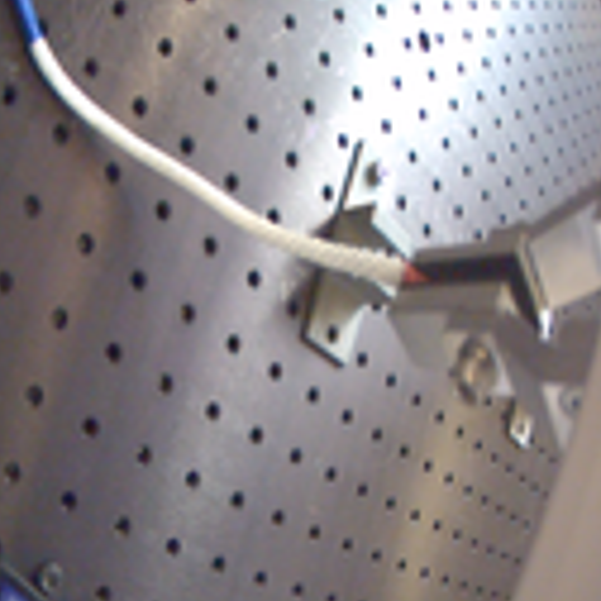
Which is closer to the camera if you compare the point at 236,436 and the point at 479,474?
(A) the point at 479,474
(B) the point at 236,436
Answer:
B
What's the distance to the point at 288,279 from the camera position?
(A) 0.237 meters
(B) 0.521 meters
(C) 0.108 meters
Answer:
A
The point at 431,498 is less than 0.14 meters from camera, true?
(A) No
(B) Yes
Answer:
A
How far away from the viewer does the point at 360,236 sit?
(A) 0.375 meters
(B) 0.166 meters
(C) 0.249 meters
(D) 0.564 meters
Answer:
C
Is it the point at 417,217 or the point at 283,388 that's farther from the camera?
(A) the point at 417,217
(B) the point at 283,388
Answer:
A
